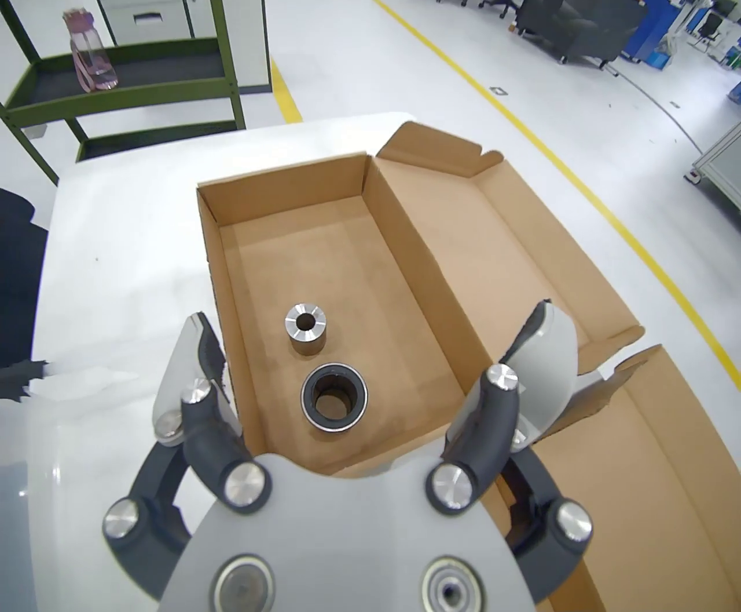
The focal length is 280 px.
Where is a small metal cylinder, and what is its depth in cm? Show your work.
Pixel: (304, 319)
Edges: (286, 329), (325, 329)
Size in the image = 325 - 286 = 39 px
Physical size: about 3.5 cm
Distance = focal length * physical size / size in the image = 280 * 3.5 / 39 = 25.1 cm
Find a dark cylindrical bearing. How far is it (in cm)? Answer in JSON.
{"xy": [338, 383], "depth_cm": 24.0}
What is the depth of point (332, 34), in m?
2.071
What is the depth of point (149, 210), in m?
0.366
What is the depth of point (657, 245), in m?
1.293
